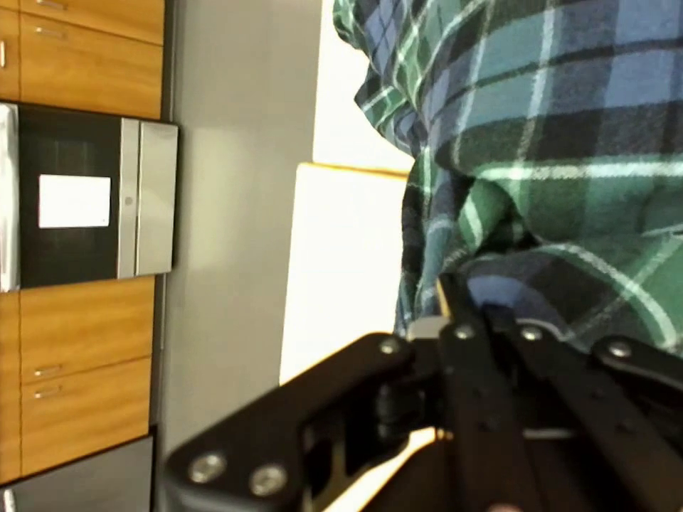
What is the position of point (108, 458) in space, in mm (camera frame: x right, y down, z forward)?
(-1295, 1132, 3010)

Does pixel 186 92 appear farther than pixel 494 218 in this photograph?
Yes

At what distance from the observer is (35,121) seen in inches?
89.83

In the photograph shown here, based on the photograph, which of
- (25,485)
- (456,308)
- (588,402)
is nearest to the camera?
(588,402)

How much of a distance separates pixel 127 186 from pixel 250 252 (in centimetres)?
70.4

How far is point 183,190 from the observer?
2.86 m

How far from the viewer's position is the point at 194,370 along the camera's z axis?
2.96 meters

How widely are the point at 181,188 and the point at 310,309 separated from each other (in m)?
2.38

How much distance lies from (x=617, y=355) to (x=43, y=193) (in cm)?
263.3

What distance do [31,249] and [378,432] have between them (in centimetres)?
263.3

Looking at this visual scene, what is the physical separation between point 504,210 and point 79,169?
262.8 cm

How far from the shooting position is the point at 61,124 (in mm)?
2355

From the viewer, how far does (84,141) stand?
7.995ft

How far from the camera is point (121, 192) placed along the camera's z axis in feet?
8.55

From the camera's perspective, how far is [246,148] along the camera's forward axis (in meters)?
2.44

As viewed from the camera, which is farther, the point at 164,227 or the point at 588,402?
the point at 164,227

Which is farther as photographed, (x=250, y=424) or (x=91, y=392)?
(x=91, y=392)

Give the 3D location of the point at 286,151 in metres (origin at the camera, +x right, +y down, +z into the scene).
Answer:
(-0.233, -0.449, 2.255)

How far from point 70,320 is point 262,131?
1.33 meters

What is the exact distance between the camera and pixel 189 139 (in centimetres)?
277.1

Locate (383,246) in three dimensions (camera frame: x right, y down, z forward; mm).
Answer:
(48, -11, 588)

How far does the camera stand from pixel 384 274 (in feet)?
1.94

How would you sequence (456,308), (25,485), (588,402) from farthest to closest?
(25,485) > (456,308) > (588,402)
